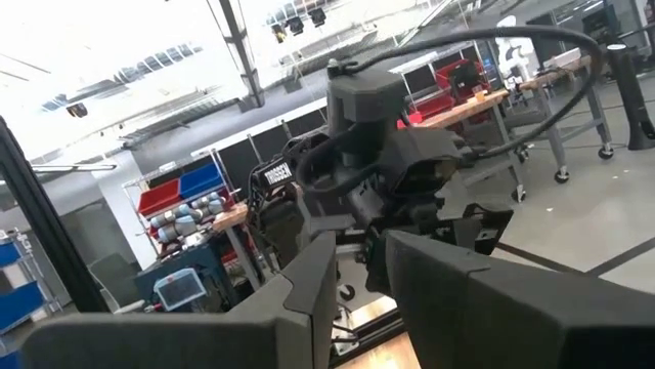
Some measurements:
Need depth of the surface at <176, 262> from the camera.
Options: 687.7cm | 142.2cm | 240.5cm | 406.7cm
240.5cm
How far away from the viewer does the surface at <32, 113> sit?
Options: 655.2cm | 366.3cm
366.3cm
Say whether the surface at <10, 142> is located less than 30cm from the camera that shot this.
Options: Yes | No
No
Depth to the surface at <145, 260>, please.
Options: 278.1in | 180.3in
180.3in
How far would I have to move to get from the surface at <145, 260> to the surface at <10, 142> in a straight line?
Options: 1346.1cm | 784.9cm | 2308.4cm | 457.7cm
457.7cm
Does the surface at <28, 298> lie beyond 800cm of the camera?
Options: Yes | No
No
